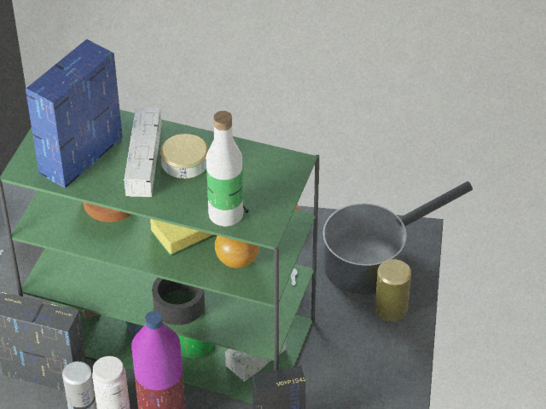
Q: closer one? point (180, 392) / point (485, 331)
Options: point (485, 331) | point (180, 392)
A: point (180, 392)
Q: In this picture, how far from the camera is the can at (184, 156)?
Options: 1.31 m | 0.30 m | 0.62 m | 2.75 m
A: 2.75 m
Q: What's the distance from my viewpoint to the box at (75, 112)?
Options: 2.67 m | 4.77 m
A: 2.67 m
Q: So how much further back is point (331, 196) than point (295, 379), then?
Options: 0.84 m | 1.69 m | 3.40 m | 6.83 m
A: 1.69 m
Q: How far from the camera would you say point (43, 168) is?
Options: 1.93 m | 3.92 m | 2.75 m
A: 2.75 m
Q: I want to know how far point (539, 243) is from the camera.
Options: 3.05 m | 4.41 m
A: 4.41 m
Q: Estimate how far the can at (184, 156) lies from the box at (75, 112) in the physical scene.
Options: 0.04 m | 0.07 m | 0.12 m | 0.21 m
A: 0.21 m
